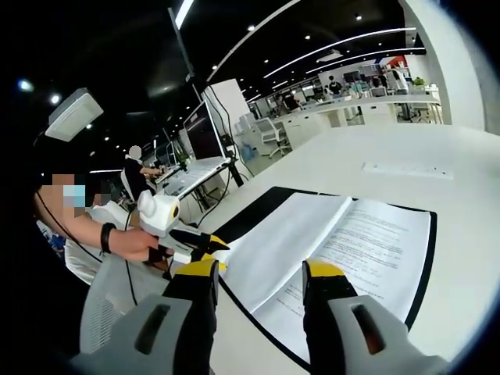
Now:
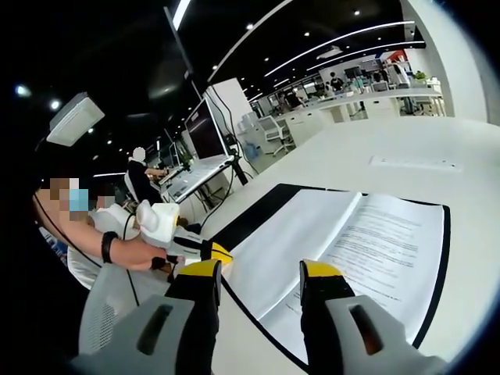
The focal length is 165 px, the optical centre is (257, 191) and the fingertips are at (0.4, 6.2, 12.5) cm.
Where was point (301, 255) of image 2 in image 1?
[293, 255]
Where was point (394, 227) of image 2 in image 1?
[381, 231]
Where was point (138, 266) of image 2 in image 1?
[135, 255]
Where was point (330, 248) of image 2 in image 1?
[319, 248]
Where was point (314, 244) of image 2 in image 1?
[304, 244]
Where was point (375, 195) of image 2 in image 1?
[364, 200]
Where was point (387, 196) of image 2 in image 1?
[376, 201]
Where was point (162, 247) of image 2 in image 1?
[157, 235]
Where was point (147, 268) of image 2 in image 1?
[143, 260]
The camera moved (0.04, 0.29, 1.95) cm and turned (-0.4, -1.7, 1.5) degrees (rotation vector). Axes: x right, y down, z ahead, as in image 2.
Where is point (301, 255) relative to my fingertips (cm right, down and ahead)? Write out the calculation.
In image 1: (293, 255)
Lens distortion: small
Without the rotation = (293, 255) rotated by (0.4, 1.7, -1.5) degrees = (300, 253)
Parallax in y = 253 - 255 = -2 px, too small to triangulate
Estimated depth ≈ 24.7 cm
Right of the camera ≈ 7.1 cm
Down from the camera ≈ 10.4 cm
From the fingertips = (right, down, depth) - fingertips = (7.1, 10.4, 24.7) - (0.4, 6.2, 12.5) = (6.7, 4.2, 12.2) cm
Between the fingers? no
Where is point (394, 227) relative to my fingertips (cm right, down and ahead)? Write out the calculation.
In image 1: (381, 231)
Lens distortion: too large to triangulate
Estimated depth ≈ 18.5 cm
Right of the camera ≈ 21.3 cm
Down from the camera ≈ 5.6 cm
From the fingertips = (right, down, depth) - fingertips = (21.3, 5.6, 18.5) - (0.4, 6.2, 12.5) = (20.9, -0.6, 6.0) cm
Between the fingers? no
